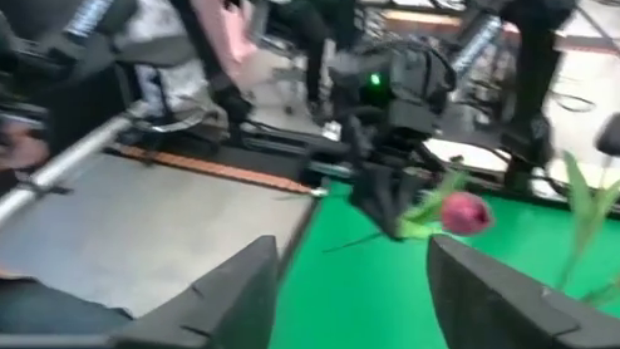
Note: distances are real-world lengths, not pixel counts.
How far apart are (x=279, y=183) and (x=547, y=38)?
177.2 centimetres

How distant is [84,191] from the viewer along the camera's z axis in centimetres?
220.4

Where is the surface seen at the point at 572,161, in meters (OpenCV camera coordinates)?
(0.273, -0.014, 0.419)

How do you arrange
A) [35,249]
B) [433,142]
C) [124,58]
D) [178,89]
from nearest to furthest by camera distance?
[433,142], [35,249], [124,58], [178,89]

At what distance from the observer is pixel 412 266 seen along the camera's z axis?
65.6cm

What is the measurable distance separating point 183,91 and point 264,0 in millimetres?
988

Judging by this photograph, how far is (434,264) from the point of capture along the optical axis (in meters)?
0.102

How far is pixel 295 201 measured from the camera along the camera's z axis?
7.005ft

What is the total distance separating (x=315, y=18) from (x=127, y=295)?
6.385 feet

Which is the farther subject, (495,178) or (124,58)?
(124,58)

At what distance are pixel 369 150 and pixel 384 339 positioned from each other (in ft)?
0.899

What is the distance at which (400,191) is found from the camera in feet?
1.400

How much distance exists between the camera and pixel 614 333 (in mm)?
60

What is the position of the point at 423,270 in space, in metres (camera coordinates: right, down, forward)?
(0.184, 0.156, 0.651)

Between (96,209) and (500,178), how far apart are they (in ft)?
6.412

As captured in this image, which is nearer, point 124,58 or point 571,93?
point 124,58

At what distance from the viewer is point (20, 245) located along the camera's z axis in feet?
6.113

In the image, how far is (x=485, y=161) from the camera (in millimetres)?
885

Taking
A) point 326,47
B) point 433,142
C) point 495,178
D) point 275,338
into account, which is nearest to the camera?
point 275,338

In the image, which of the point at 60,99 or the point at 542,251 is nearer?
the point at 542,251

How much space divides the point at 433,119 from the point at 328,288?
1.017ft

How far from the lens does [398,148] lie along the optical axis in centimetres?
44.9

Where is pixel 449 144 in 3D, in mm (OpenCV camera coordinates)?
(328, -69, 954)
